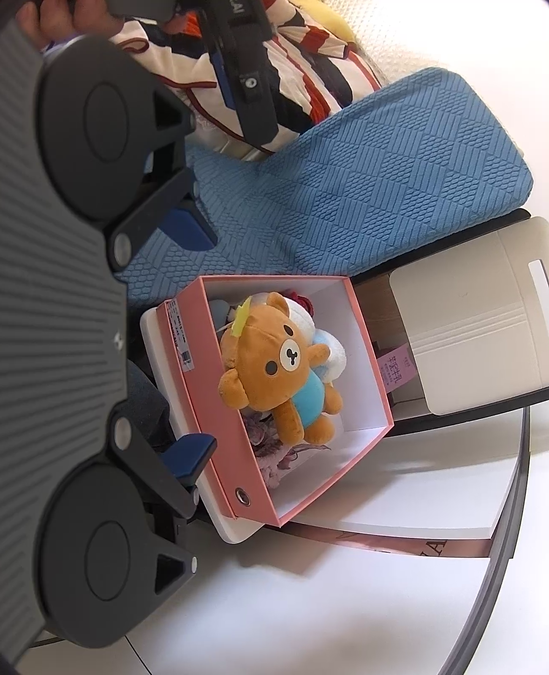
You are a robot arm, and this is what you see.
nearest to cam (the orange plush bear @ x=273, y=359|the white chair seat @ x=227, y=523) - the orange plush bear
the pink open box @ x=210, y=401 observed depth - 35 centimeters
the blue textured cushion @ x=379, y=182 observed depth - 47 centimeters
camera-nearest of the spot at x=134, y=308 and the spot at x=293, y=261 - the spot at x=134, y=308
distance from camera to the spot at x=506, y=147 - 33 centimeters
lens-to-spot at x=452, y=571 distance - 26 centimeters
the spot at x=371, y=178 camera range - 48 centimeters
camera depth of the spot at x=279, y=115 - 55 centimeters
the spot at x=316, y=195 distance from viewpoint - 55 centimeters
